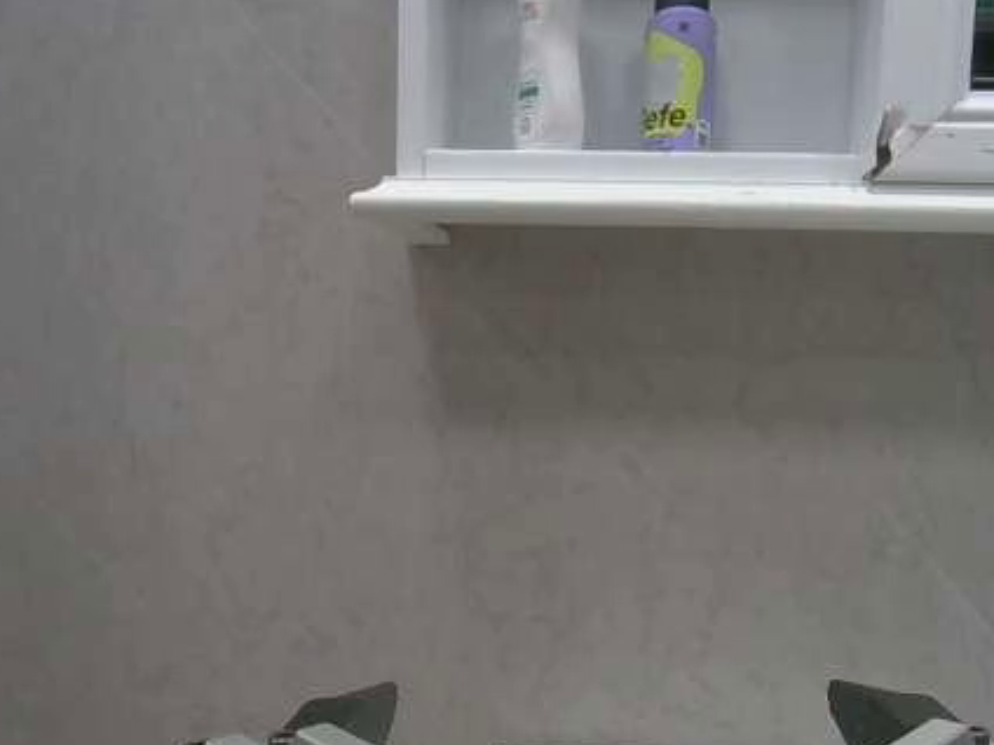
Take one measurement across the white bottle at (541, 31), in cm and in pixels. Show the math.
Actual size ≈ 3.8 cm
Opposite edges: (516, 31), (580, 31)
Apparent size = 580 - 516 = 64 px
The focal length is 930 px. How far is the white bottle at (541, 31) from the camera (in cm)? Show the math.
Distance = focal length · actual size / apparent size = 930 · 3.8 / 64 = 55.2 cm
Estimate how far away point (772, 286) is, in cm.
61.4
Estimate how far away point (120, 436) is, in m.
0.67
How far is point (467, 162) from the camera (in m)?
0.53
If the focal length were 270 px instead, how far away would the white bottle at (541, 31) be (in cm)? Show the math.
Distance = focal length · actual size / apparent size = 270 · 3.8 / 64 = 16.0 cm
